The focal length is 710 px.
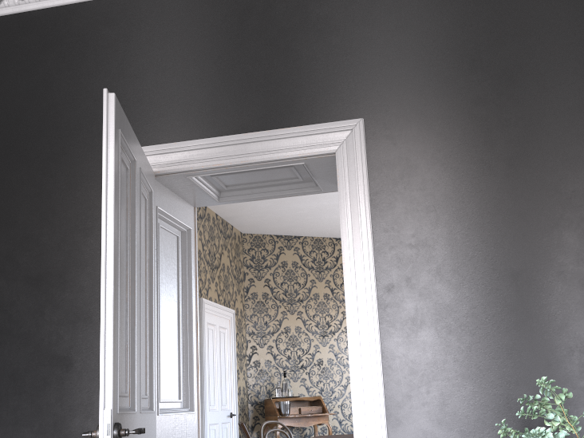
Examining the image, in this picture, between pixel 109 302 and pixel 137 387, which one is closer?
pixel 109 302

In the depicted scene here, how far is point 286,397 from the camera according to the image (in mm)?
10826

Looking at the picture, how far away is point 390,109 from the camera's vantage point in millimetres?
3778

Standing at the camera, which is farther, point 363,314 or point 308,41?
point 308,41

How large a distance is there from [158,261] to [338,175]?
1126 mm

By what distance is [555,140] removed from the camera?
3.53 metres

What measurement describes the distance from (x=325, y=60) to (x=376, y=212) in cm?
92

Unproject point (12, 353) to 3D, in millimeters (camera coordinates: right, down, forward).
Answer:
(-1544, 742, 3945)

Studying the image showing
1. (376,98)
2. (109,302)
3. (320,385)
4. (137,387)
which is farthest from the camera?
(320,385)

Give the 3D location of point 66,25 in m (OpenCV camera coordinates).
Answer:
(-1.36, -1.17, 4.39)

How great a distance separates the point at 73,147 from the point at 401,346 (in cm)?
221

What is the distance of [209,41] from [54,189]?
4.04 feet

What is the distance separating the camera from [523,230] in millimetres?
3462

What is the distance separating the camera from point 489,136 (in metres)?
3.62

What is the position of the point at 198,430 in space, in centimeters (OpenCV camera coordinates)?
(-57, 129, 430)

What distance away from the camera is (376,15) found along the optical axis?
393 cm

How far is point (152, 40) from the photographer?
4.23 meters

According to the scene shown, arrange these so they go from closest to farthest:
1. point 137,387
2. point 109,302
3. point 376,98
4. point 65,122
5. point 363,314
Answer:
point 109,302
point 137,387
point 363,314
point 376,98
point 65,122

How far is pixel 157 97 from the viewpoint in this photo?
13.5ft

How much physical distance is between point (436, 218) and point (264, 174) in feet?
3.72

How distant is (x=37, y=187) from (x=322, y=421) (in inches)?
296

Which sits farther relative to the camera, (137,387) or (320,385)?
(320,385)

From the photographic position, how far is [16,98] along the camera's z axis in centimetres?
435
